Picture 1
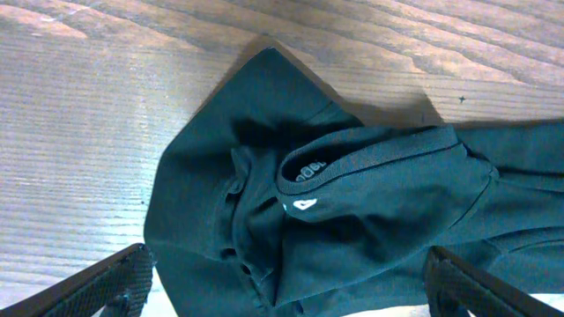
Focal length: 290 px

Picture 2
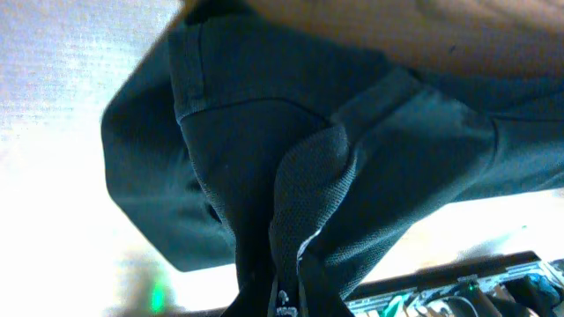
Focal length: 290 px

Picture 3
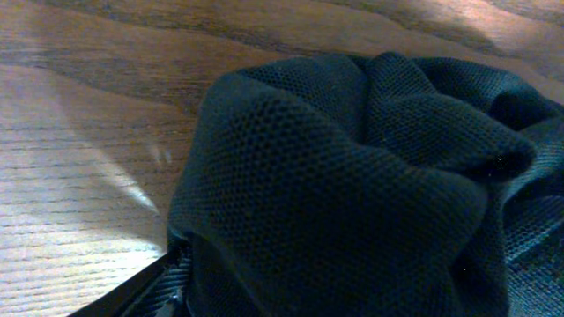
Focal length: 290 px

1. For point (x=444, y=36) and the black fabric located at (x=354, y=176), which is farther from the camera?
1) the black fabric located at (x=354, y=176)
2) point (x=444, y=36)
2
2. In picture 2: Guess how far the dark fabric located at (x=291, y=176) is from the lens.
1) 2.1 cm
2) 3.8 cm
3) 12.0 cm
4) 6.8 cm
3
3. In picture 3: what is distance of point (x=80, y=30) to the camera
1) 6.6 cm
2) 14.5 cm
1
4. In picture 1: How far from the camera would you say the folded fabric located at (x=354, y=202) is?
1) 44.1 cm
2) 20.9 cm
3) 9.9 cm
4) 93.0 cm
2
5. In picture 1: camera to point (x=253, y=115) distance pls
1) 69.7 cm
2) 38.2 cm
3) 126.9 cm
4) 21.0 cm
4
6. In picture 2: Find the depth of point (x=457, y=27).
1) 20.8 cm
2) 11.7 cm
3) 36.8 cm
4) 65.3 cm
1
